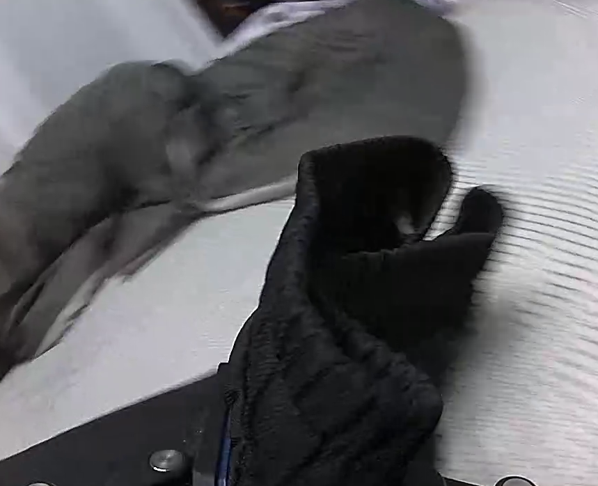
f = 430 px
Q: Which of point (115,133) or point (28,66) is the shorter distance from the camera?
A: point (115,133)
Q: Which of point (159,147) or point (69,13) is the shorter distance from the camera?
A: point (159,147)
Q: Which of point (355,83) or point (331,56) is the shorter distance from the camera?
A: point (355,83)
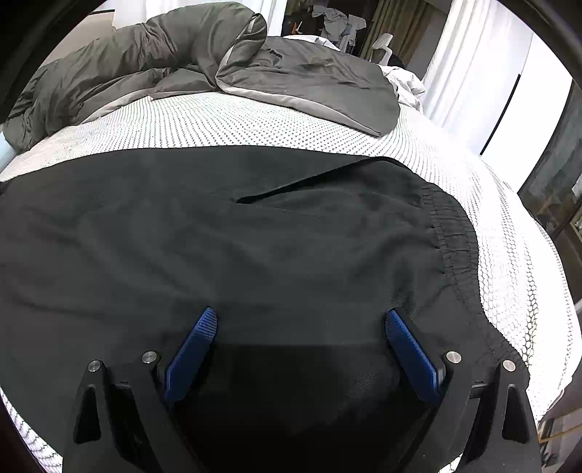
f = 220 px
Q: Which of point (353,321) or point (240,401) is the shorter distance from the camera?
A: point (240,401)
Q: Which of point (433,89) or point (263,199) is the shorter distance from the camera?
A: point (263,199)
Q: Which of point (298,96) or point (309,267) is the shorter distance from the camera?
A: point (309,267)
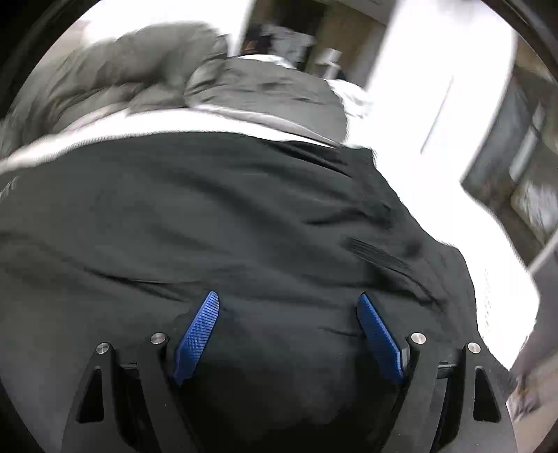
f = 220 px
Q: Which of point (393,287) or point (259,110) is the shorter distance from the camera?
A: point (393,287)
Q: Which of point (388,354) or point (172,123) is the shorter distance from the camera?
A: point (388,354)
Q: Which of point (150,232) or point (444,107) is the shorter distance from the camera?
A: point (150,232)
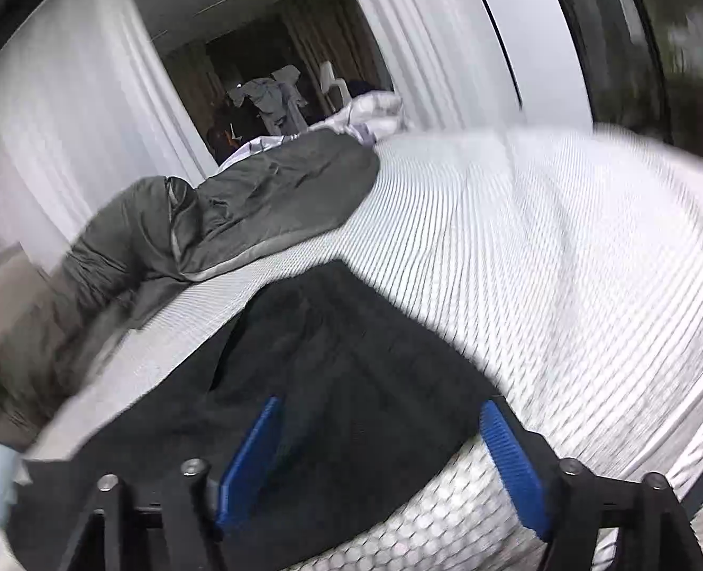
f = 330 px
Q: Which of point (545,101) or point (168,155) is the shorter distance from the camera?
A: point (545,101)
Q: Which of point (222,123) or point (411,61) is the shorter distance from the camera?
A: point (411,61)
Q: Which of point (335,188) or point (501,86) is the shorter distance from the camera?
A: point (335,188)
